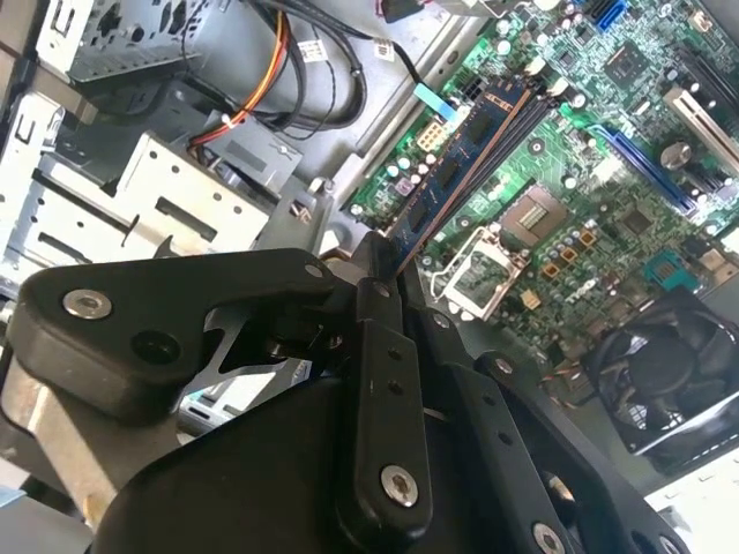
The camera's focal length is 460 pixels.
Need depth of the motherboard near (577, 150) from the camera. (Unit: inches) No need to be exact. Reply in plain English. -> Along the camera's viewing axis, the motherboard near (577, 150) is 13 inches out.
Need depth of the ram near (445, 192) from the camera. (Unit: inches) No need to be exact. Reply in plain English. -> Along the camera's viewing axis, the ram near (445, 192) is 5 inches out.
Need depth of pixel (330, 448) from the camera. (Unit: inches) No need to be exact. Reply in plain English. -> Along the camera's viewing axis, pixel (330, 448) is 3 inches out.
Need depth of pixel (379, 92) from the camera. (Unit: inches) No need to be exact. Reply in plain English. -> Along the camera's viewing axis, pixel (379, 92) is 13 inches out.
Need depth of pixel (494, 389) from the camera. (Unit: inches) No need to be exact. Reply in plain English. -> Along the camera's viewing axis, pixel (494, 389) is 4 inches out.
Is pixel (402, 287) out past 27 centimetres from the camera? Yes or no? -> No.
